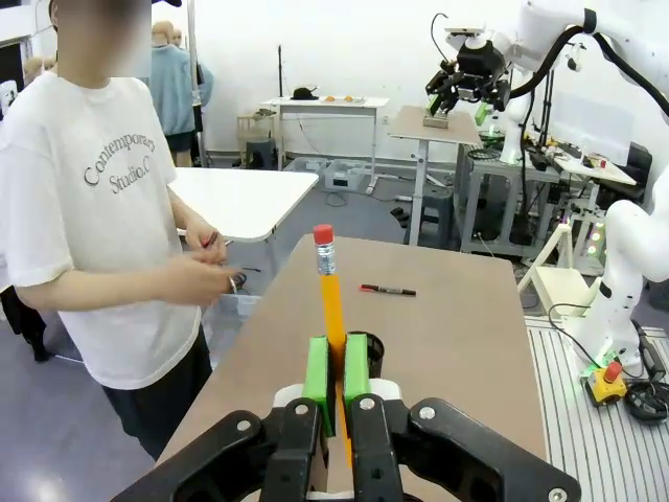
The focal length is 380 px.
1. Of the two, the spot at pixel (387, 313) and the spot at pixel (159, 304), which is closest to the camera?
the spot at pixel (159, 304)
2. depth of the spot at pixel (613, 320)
around 0.744 m
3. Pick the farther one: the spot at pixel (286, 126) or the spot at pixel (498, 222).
the spot at pixel (286, 126)
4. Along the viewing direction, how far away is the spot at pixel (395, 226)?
around 3.151 m
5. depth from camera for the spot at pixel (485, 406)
around 0.595 m
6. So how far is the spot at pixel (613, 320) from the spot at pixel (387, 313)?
around 0.567 m
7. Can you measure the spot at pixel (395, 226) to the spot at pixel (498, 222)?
around 0.866 m
